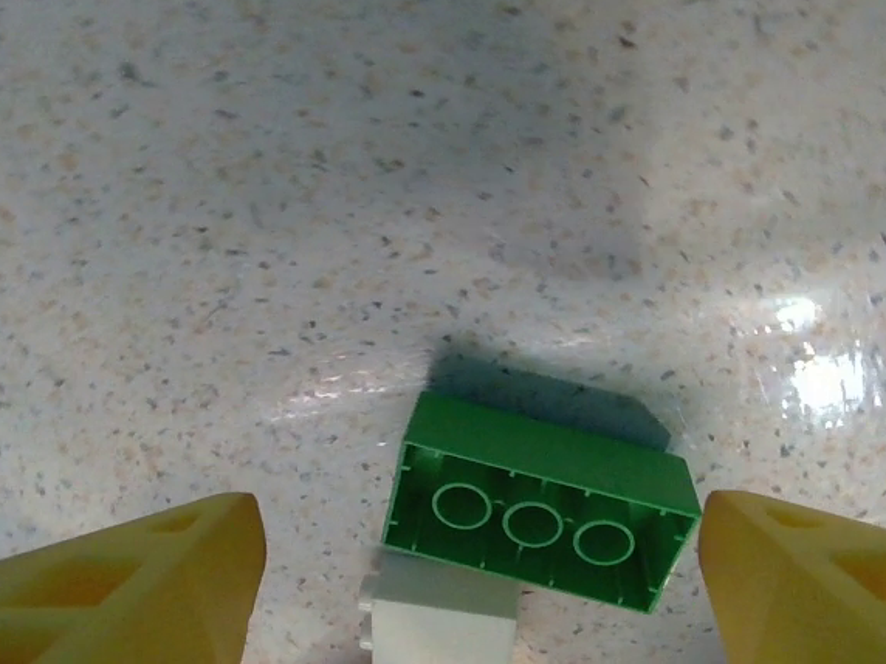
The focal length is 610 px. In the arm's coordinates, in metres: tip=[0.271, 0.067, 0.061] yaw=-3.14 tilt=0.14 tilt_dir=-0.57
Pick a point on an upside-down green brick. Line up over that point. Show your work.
Upside-down green brick: at (539, 502)
Spot straight below the gripper: (505, 364)
Gap right in the image ≈ 0.009 m
Gap up in the image ≈ -0.021 m
Image right, in the arm's axes = (cos(yaw), sin(yaw)) = (cos(-3.14), sin(-3.14)) = (-1.000, -0.002)
Image up, in the arm's axes = (-sin(yaw), cos(yaw)) = (0.002, -1.000)
Move = gap right × image right + gap up × image up = 0.009 × (-1.000, -0.002) + (-0.021) × (0.002, -1.000) = (-0.009, 0.021) m
New position = tip + move = (0.271, 0.067) + (-0.009, 0.021) = (0.262, 0.088) m
Length of the move = √((-0.009)² + 0.021²) = 0.023 m
Lined up already (within 0.02 m)? 0.023 ≥ 0.02, so no
